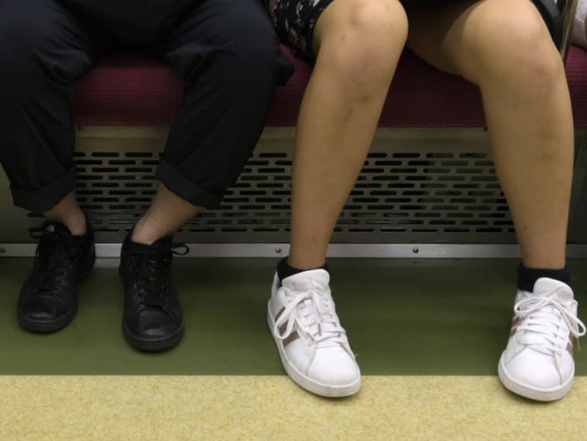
<question>Has the white sneaker at (541, 342) got more than 2 m of space between it and the camera? (yes/no)</question>
<answer>no</answer>
<question>Looking at this photo, what's the depth of the black sneaker at (151, 294)? [meters]</question>
<answer>approximately 1.50 m</answer>
<question>how far away is point (516, 84) from the camera in this shot
[meters]</question>
<answer>approximately 1.35 m</answer>
<question>I'd like the distance from the camera to point (512, 14). [meters]</question>
<answer>approximately 1.36 m</answer>
<question>Taking 1 m as the threshold, is point (454, 5) beyond it from the camera? (yes/no)</question>
<answer>yes</answer>
